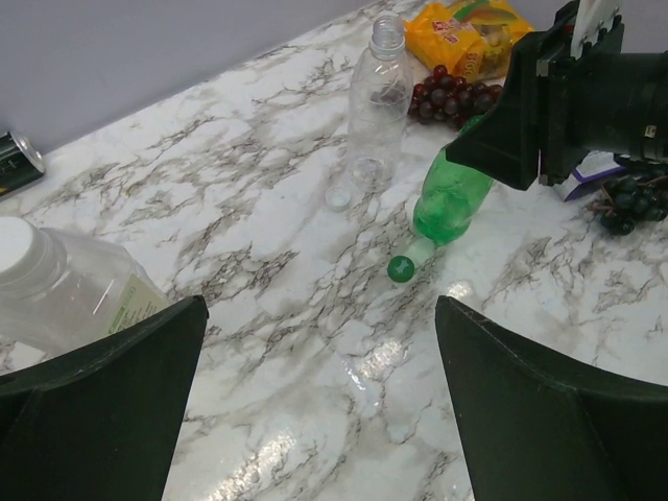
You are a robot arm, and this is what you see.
The lateral correction needed for the white cap near column 14, row 245 is to the left.
The gripper's remaining advance to be level with the white cap near column 14, row 245 is 66 millimetres.
